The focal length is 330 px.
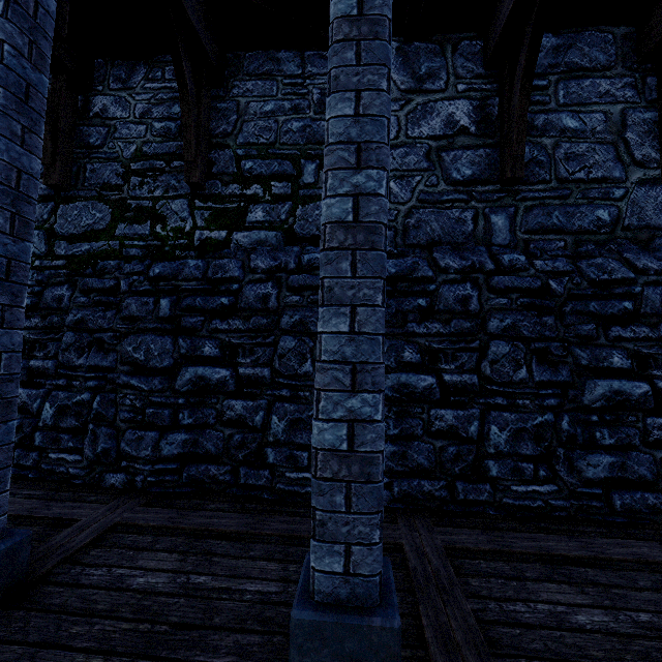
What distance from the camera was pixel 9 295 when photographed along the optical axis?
7.18ft

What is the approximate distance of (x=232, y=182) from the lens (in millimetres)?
4637

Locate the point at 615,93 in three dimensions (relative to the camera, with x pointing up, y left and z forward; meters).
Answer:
(3.01, -3.61, 4.20)

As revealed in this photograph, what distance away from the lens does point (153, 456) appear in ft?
12.6

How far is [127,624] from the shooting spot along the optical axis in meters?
1.99

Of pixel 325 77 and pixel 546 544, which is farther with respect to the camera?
pixel 325 77

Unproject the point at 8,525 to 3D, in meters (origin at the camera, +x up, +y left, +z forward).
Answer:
(-1.79, 2.97, 3.05)

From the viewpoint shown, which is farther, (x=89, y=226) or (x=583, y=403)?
(x=89, y=226)

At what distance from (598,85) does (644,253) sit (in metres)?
2.26

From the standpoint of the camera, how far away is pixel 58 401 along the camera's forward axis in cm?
418

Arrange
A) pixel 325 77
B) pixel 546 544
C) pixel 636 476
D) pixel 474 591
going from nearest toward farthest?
1. pixel 474 591
2. pixel 546 544
3. pixel 636 476
4. pixel 325 77

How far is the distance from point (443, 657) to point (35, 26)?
4748 mm

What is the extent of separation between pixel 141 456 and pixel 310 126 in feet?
15.6

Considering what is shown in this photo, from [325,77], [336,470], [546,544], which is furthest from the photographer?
[325,77]

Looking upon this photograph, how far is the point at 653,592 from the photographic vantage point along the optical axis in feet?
7.87

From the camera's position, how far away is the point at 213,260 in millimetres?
4469

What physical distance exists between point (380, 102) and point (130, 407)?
13.4 feet

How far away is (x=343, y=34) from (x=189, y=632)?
359 centimetres

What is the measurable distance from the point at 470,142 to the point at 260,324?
3.58 metres

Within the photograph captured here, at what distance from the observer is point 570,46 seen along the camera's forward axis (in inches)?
169

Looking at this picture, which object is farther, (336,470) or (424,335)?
(424,335)

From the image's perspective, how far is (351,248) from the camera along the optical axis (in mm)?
1805

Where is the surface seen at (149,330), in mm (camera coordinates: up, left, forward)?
(6, 2254, 4109)
